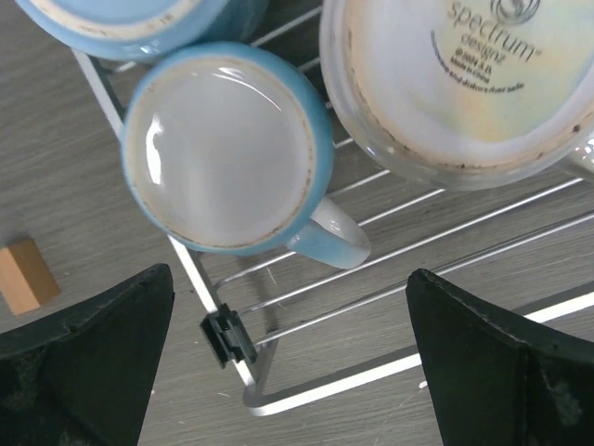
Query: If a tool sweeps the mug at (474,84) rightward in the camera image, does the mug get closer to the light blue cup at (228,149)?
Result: no
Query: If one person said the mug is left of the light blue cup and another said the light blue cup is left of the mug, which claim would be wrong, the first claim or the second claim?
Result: the first claim
